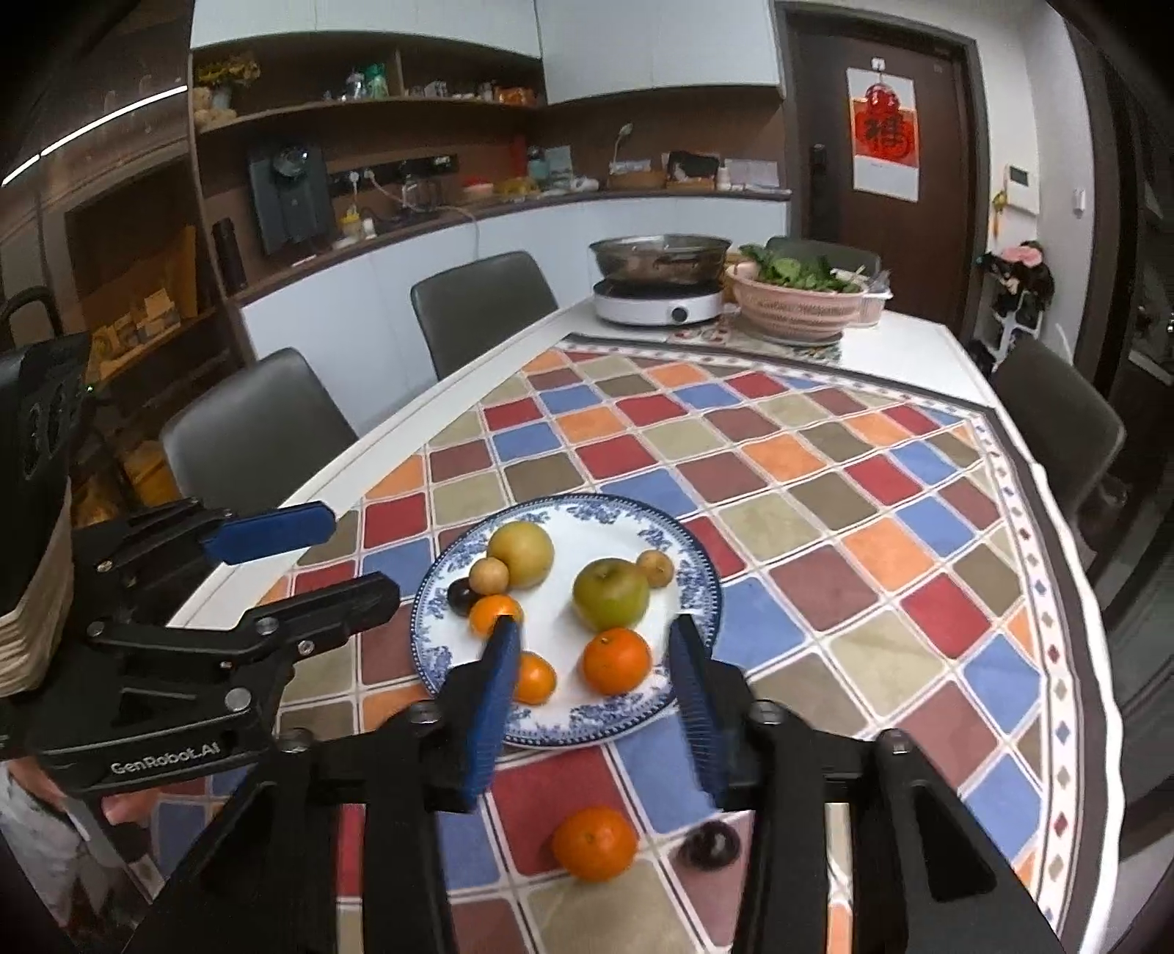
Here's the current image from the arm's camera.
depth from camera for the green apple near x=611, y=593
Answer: 267 mm from the camera.
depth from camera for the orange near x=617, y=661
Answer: 240 mm from the camera.
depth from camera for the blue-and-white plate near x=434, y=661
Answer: 273 mm from the camera.
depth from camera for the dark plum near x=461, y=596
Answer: 300 mm from the camera.
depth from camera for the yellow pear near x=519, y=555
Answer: 305 mm from the camera.
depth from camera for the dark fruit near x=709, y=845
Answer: 165 mm from the camera.
